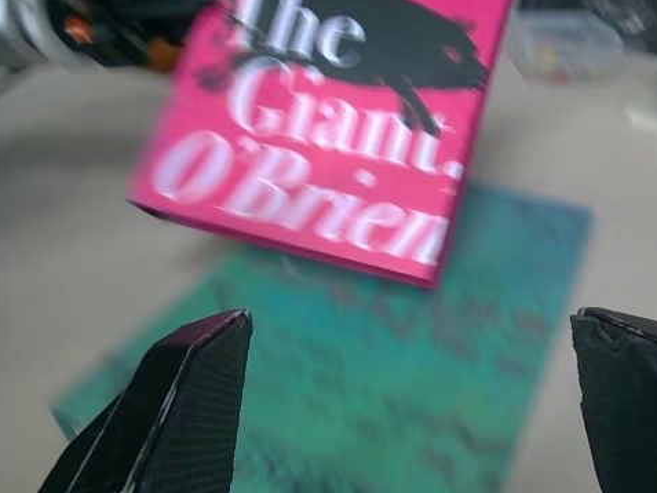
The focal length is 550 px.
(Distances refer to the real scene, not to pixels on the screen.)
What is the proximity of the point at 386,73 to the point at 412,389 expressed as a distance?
150 mm

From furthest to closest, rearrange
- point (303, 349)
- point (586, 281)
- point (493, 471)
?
point (586, 281) → point (303, 349) → point (493, 471)

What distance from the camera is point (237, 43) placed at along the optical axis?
285 mm

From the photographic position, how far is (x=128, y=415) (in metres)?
0.067

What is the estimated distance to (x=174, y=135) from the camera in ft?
0.926

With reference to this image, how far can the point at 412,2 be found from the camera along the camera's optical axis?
0.269 m

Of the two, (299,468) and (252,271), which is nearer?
(299,468)

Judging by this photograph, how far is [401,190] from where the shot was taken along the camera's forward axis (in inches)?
9.86

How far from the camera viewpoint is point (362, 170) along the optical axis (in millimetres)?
256

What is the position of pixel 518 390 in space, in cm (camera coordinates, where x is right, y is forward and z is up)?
(7.5, 20.6, -5.7)

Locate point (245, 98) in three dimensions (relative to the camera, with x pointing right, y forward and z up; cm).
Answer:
(-4.1, 27.7, 7.4)

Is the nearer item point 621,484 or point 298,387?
point 621,484

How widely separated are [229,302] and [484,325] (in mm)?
118

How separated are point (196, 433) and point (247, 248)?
216mm

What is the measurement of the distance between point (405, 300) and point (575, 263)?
93 millimetres

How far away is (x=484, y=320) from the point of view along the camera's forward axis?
0.784ft

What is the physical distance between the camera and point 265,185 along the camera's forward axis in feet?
0.868

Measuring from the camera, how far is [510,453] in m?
0.183

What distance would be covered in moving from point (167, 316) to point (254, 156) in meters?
0.087

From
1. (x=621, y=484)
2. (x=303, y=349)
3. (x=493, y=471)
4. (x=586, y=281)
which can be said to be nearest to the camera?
(x=621, y=484)

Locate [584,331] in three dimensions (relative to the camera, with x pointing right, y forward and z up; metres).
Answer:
(0.046, 0.093, -0.015)

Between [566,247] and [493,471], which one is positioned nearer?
[493,471]

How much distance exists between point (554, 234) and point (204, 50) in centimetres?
21.0
